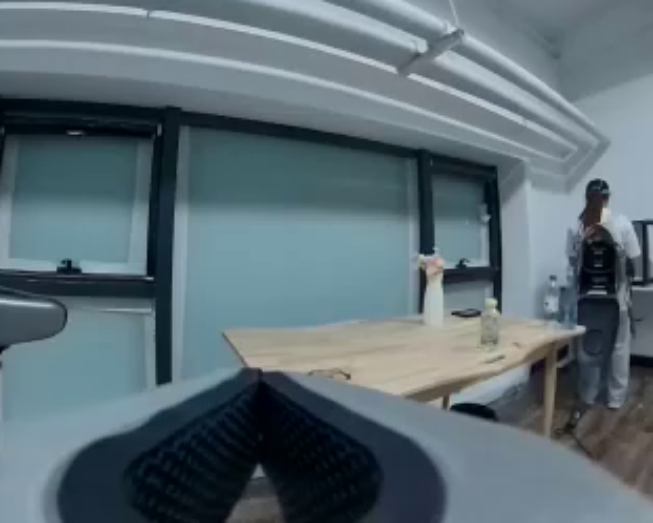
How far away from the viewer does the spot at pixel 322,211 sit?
About 194.2 cm

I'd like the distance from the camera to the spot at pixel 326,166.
About 195.1 cm

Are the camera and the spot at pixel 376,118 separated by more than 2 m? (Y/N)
N

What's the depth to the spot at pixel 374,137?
About 201.1 cm

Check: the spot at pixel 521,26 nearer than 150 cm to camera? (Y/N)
N

